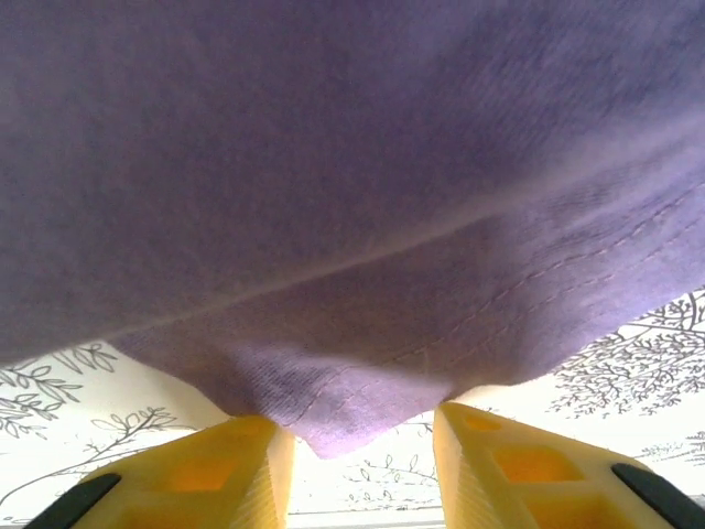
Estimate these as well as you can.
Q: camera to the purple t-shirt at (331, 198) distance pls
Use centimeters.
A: 5.5
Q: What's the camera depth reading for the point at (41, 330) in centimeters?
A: 6.8
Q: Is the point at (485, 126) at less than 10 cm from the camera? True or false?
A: True
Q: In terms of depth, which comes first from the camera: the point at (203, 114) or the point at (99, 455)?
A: point at (203, 114)
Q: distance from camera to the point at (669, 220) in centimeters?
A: 6.7
